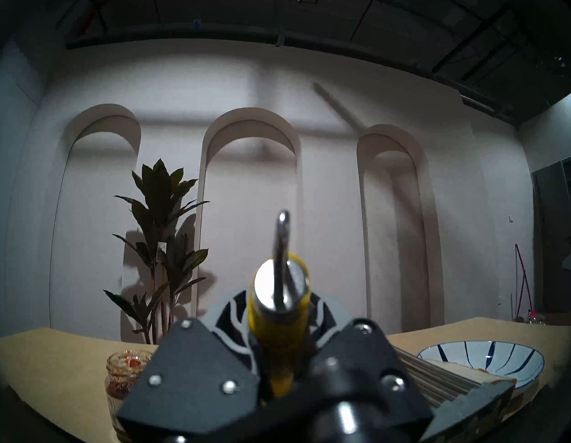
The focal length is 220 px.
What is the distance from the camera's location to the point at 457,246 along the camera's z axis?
6.297ft

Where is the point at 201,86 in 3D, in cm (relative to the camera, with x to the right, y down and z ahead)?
(-71.6, -115.5, 175.3)

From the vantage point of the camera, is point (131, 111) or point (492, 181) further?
point (492, 181)

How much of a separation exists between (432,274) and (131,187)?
2.756m

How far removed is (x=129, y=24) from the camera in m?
2.543

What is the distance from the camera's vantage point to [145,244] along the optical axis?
132.9 centimetres

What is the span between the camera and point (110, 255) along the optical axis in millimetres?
1538

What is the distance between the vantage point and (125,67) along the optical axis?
5.446 ft

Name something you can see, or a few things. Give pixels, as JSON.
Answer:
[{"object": "knife", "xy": [278, 328]}, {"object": "short silver blade", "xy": [281, 246]}]

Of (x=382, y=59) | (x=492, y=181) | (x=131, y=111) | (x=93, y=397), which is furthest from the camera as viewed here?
(x=492, y=181)

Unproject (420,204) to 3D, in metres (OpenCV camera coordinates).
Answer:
(1.370, -0.174, 2.156)

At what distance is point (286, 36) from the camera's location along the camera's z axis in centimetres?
198.0

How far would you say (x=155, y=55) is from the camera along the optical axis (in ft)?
5.705

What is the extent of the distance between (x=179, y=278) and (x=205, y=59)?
75.06 inches

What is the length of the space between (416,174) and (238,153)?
1.811 m

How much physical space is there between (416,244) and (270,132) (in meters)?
1.746

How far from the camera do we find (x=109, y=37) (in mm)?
1651

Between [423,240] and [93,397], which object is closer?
[93,397]
